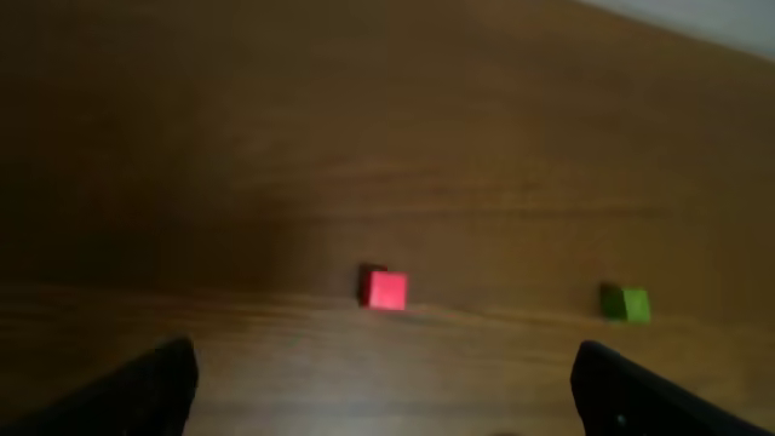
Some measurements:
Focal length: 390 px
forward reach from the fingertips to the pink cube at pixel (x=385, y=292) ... 6.5in
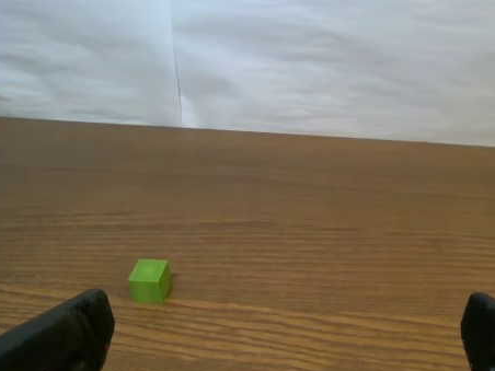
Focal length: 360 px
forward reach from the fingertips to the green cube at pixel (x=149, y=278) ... 6.3in
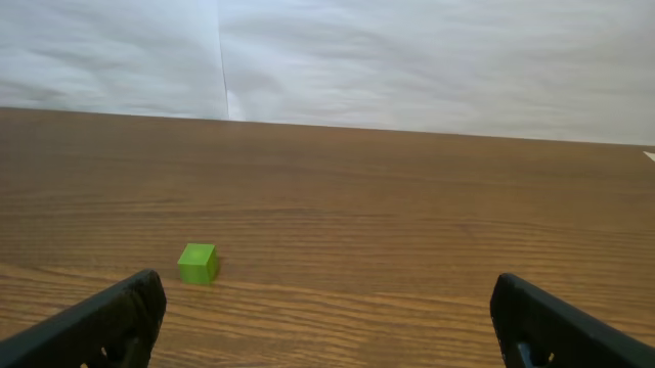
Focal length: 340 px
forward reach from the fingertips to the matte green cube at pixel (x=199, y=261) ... 6.3in
